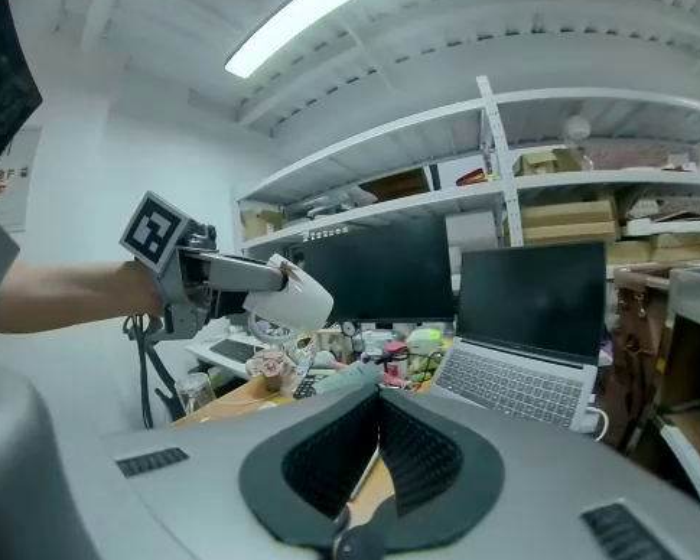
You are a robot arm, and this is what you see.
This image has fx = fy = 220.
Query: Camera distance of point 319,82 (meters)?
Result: 1.56 m
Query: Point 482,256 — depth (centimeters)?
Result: 48 cm
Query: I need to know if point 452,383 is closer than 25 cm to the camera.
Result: no
